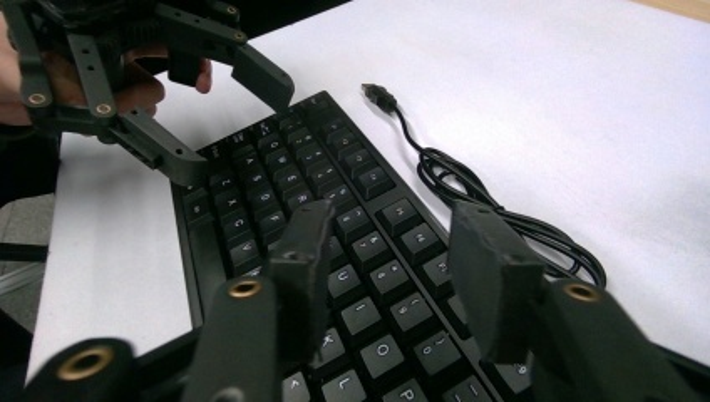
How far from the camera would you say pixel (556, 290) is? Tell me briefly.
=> Roughly 0.066 m from the viewpoint.
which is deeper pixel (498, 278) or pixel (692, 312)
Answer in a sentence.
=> I think pixel (692, 312).
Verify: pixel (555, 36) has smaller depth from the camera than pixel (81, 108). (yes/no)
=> no
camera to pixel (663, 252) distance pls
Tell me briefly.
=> Around 0.168 m.
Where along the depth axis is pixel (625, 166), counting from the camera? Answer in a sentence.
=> That's 0.203 m.
